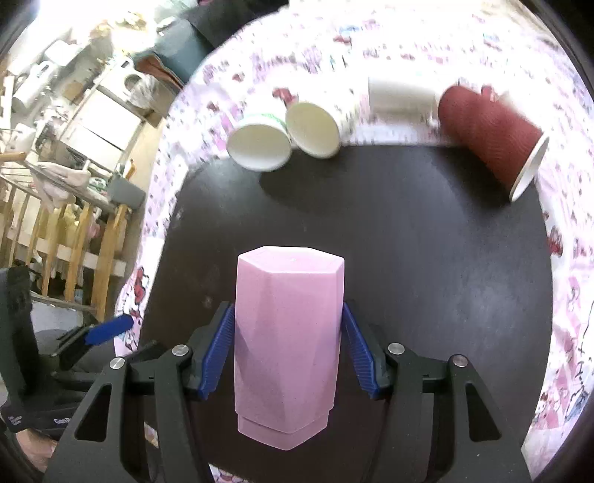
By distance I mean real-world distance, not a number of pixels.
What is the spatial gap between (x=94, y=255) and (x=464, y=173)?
1743 mm

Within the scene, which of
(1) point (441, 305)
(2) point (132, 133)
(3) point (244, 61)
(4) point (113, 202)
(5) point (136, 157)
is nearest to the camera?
(1) point (441, 305)

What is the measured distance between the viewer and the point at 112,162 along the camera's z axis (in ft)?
5.61

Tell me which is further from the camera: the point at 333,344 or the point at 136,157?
the point at 136,157

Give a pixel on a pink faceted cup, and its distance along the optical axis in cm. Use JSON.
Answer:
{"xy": [288, 334], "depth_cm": 9.1}

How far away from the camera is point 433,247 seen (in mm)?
174

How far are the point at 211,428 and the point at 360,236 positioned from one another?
26.6cm

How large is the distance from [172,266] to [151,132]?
2.20 m

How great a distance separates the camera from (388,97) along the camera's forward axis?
7.65 inches

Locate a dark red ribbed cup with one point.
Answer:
(489, 138)

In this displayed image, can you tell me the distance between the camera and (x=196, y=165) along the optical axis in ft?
1.07

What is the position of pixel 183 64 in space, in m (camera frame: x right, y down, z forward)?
(-0.231, -0.408, 0.349)

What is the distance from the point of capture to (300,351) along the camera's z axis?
0.302 ft

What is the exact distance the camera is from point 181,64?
34.3cm

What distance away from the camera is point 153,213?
1.207 ft

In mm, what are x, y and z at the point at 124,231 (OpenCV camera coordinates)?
(-1169, -110, 1336)

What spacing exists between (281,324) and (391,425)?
59 mm

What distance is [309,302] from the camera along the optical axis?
0.304 ft

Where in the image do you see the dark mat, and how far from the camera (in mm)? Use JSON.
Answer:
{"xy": [427, 260], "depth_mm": 174}

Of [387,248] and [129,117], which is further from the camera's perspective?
[129,117]
